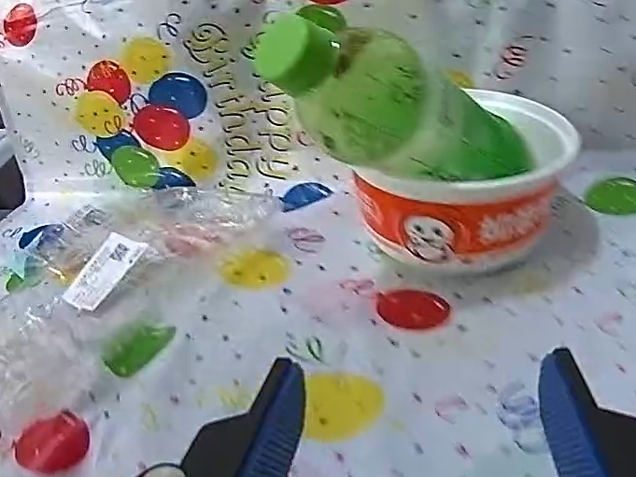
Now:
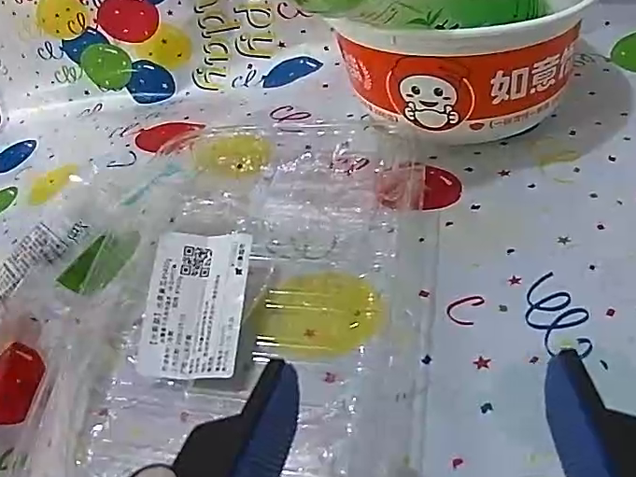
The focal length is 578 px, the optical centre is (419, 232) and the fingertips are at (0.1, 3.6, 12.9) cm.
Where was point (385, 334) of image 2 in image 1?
[383, 424]
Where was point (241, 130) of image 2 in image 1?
[261, 245]
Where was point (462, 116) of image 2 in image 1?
[455, 252]
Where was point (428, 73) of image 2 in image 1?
[430, 215]
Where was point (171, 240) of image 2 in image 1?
[192, 332]
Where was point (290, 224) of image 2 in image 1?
[305, 331]
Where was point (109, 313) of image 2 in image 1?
[130, 388]
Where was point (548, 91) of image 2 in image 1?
[528, 234]
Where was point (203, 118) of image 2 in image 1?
[224, 229]
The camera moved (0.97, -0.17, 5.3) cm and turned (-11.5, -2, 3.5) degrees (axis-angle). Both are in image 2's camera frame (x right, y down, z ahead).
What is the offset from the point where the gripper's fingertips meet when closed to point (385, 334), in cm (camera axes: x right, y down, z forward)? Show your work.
Same point in image 1: (383, 424)
Lens distortion: too large to triangulate
Estimated depth ≈ 20.7 cm
Right of the camera = (x − centre x) × depth ÷ focal length = (385 − 419) × 20.7 ÷ 578 = -1.2 cm
Down from the camera = (y − centre y) × depth ÷ focal length = (334 − 232) × 20.7 ÷ 578 = 3.7 cm
Offset = (right, down, depth) − fingertips = (-1.2, 3.7, 20.7) − (0.1, 3.6, 12.9) = (-1.3, 0.1, 7.8) cm
Between the fingers? no
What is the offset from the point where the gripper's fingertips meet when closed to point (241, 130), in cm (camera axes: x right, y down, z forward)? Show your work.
Same point in image 1: (261, 245)
Lens distortion: too large to triangulate
Estimated depth ≈ 30.8 cm
Right of the camera ≈ -9.9 cm
Down from the camera ≈ -5.7 cm
Offset = (right, down, depth) − fingertips = (-9.9, -5.7, 30.8) − (0.1, 3.6, 12.9) = (-10.0, -9.3, 17.9) cm
Between the fingers? no
